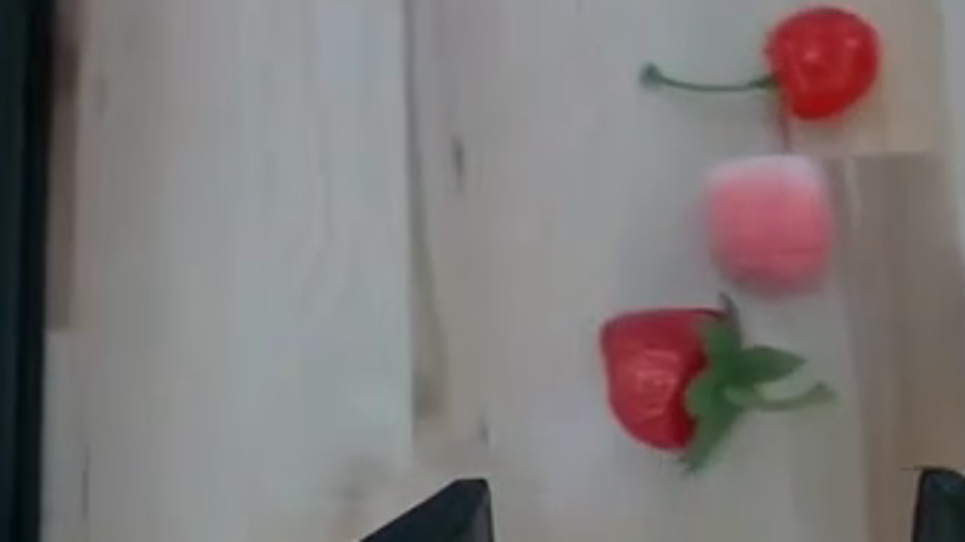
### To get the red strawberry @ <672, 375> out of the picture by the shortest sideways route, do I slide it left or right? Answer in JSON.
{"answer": "right"}

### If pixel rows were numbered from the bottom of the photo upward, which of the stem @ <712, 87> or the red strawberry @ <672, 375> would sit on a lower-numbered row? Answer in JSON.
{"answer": "the red strawberry"}

